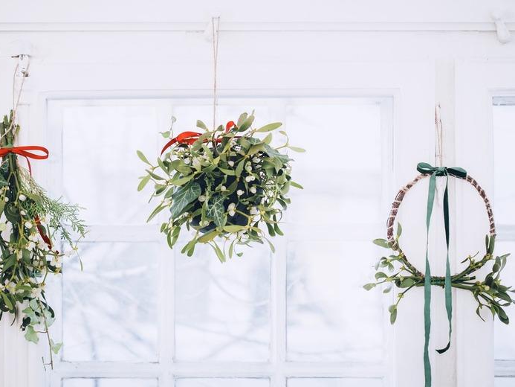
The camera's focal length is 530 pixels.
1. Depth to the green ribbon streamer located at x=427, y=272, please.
Close to 1002 mm.
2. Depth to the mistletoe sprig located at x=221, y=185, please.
Close to 881 mm.
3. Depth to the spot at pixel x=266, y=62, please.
Close to 1039 mm.
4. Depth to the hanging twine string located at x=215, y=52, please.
Close to 1027 mm.
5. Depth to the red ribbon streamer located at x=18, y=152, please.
Close to 984 mm.
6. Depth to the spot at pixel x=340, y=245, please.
Close to 1126 mm.
